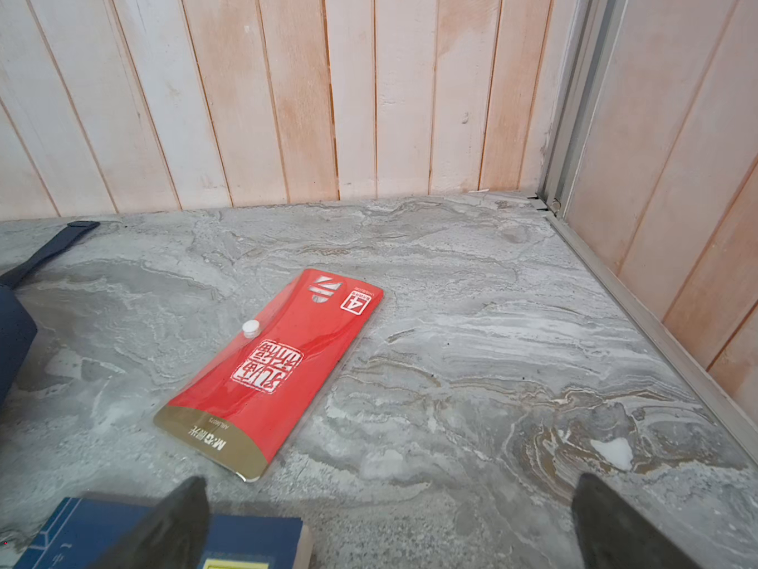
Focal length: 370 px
Q1. vertical gripper-frame offset to the blue book at (256, 554)?
A1. Down 85 mm

Q2. Relative to my fingertips, how far to the side is the strap at (22, 273)?
A2. Left 329 mm

Q3. The blue book at (256, 554) — left of the gripper or not? Return a boolean.
A3. True

Q4. From the wrist camera view, how far is the red packet at (238, 410) from the fingertips?
A4. 160 mm

Q5. How far does the TCP still need to travel forward to reach the level of the blue book at (256, 554)?
A5. 34 mm

